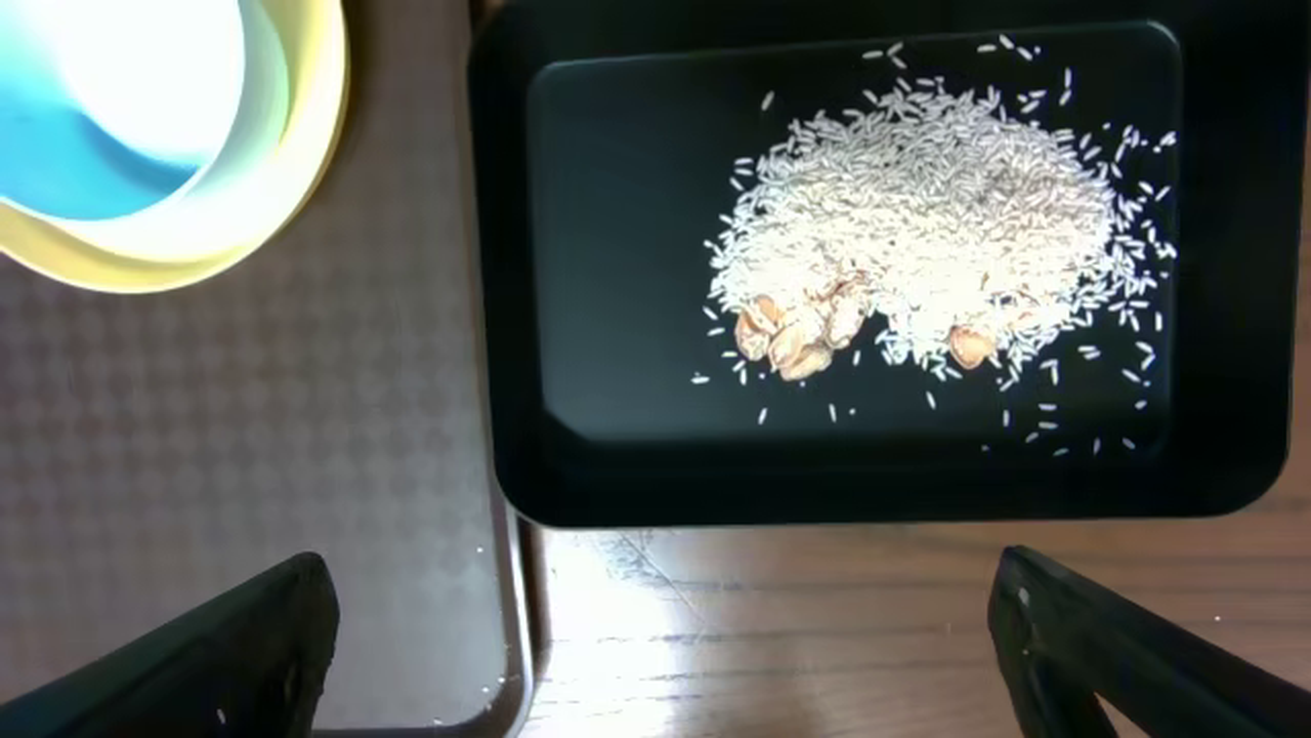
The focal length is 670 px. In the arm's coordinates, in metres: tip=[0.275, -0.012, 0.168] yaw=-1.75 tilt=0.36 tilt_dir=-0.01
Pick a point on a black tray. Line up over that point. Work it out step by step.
Black tray: pixel (611, 132)
Going straight down, the gripper lands at: (679, 421)
Gap right in the image ≈ -0.028 m
Gap up in the image ≈ 0.116 m
Image right, in the arm's axes = (cos(yaw), sin(yaw)) = (cos(-1.75), sin(-1.75)) = (-0.178, -0.984)
Image up, in the arm's axes = (-sin(yaw), cos(yaw)) = (0.984, -0.178)
Move = gap right × image right + gap up × image up = -0.028 × (-0.178, -0.984) + 0.116 × (0.984, -0.178) = (0.119, 0.007) m
Target = tip + move = (0.275, -0.012) + (0.119, 0.007) = (0.394, -0.005) m
Length of the move = √(0.119² + 0.007²) = 0.119 m
Lined up before moving (within 0.02 m)? 0.119 ≥ 0.02, so no
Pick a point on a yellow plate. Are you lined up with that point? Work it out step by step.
Yellow plate: pixel (37, 244)
Going straight down, the gripper lands at: (679, 421)
Gap right in the image ≈ -0.263 m
Gap up in the image ≈ 0.070 m
Image right, in the arm's axes = (cos(yaw), sin(yaw)) = (cos(-1.75), sin(-1.75)) = (-0.178, -0.984)
Image up, in the arm's axes = (-sin(yaw), cos(yaw)) = (0.984, -0.178)
Move = gap right × image right + gap up × image up = -0.263 × (-0.178, -0.984) + 0.070 × (0.984, -0.178) = (0.116, 0.246) m
Target = tip + move = (0.275, -0.012) + (0.116, 0.246) = (0.391, 0.234) m
Length of the move = √(0.116² + 0.246²) = 0.272 m
Lined up (within 0.02 m)? 0.272 ≥ 0.02, so no
